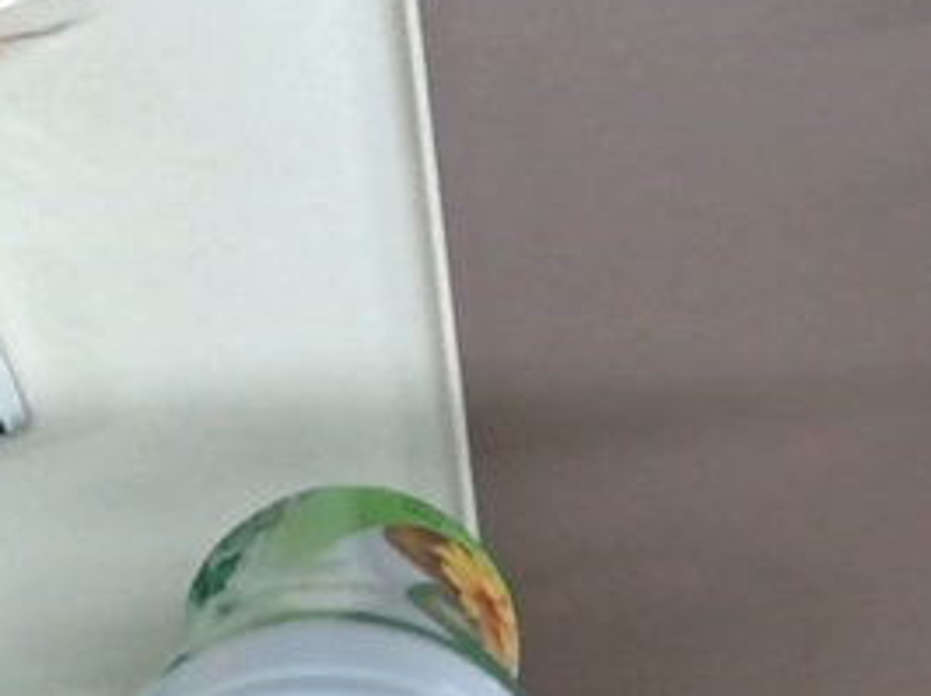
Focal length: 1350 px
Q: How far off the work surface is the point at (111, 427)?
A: Roughly 0.0cm.
